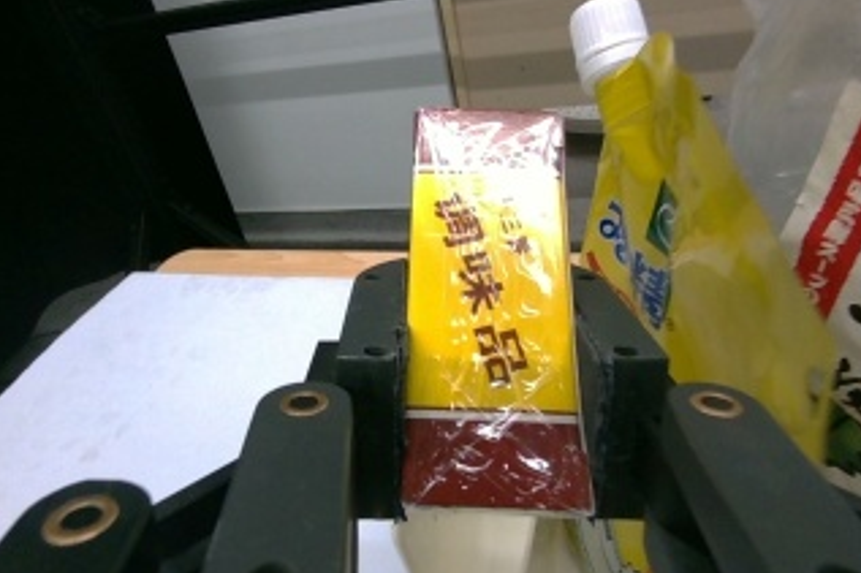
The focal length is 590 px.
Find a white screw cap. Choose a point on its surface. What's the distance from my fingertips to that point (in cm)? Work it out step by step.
Where the fingertips would meet: pixel (468, 305), depth ~ 11.2 cm
White screw cap: pixel (609, 28), depth ~ 19.2 cm
Forward = object depth - fingertip depth = 19.2 - 11.2 = 8.0 cm
Right of the fingertips ~ 5.2 cm
Down from the fingertips ~ -8.6 cm
Total distance = sqrt(forward**2 + right**2 + down**2) = sqrt(8.0**2 + 5.2**2 + (-8.6)**2) = 12.8 cm
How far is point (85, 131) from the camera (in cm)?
137.1
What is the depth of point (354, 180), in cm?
159.6
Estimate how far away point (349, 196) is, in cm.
163.7
